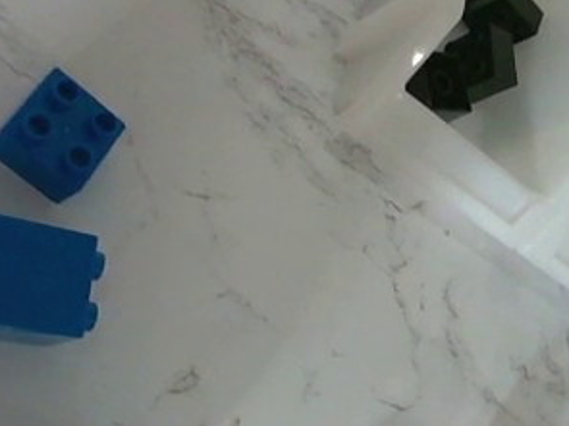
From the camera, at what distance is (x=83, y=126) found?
0.253 metres

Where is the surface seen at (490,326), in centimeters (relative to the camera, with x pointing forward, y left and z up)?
(38.7, -10.6, -5.8)

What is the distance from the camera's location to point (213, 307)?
0.292 metres

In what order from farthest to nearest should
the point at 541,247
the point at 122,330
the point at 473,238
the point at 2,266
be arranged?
the point at 473,238, the point at 541,247, the point at 122,330, the point at 2,266

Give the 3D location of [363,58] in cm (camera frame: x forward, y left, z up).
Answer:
(34.2, -3.6, 7.1)

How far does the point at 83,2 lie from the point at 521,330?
0.274 meters

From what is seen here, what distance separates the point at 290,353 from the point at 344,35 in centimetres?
15.4

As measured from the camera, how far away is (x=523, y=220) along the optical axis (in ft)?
1.179

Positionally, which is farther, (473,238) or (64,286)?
(473,238)

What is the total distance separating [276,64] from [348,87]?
0.114ft

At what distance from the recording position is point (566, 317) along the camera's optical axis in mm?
429

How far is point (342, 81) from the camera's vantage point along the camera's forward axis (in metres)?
0.354

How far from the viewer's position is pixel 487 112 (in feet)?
1.372

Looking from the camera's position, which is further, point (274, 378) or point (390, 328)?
point (390, 328)

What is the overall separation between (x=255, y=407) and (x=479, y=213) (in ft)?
0.458

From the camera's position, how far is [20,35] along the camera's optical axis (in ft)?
0.878

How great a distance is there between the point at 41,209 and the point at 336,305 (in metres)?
0.133

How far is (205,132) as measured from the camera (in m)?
0.307

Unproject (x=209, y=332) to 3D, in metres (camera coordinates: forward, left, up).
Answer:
(0.289, 0.028, -0.045)

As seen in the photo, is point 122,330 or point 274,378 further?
point 274,378

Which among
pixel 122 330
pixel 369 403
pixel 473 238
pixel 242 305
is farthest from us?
pixel 473 238

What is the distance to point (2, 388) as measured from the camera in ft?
0.790

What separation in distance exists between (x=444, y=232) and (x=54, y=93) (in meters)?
0.213
